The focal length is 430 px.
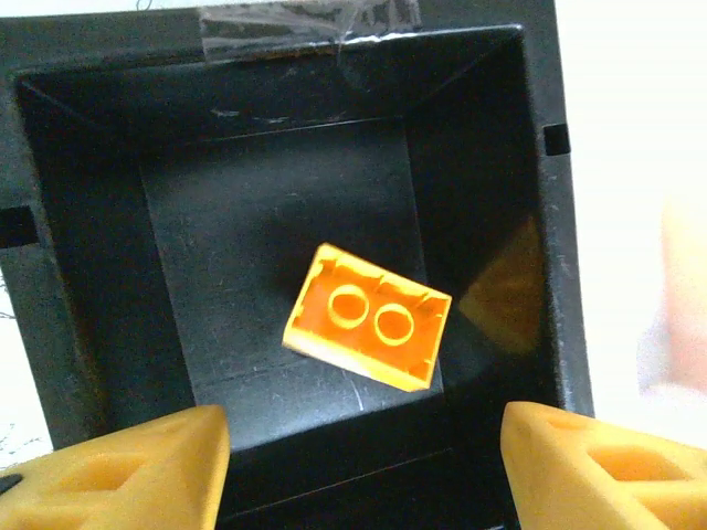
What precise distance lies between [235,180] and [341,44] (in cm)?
8.1

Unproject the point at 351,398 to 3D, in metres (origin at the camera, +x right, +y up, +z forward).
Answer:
(-0.002, -0.054, 0.175)

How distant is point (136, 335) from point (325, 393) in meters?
0.082

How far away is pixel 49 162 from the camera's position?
0.083 meters

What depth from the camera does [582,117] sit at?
7.33 inches

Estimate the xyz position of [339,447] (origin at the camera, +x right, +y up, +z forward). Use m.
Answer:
(-0.007, -0.074, 0.175)

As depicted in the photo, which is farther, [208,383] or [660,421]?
[660,421]

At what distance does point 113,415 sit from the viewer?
3.49 inches

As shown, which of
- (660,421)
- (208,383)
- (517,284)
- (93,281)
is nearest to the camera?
(93,281)

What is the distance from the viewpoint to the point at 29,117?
77 mm

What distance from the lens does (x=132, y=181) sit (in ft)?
0.445

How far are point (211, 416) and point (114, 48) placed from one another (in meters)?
0.071

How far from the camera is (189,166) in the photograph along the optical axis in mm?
150

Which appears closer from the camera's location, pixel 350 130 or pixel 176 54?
pixel 176 54

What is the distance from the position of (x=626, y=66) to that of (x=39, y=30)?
21.5cm

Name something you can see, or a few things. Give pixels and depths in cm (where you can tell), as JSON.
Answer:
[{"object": "orange-yellow lego", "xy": [369, 315]}, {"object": "black tray", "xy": [277, 188], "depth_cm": 15.9}]

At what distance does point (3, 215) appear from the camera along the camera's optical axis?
7.4cm

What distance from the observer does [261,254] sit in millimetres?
159
